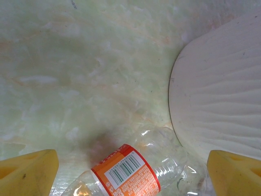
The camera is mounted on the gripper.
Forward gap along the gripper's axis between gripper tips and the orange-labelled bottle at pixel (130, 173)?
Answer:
17 millimetres in the pointing direction.
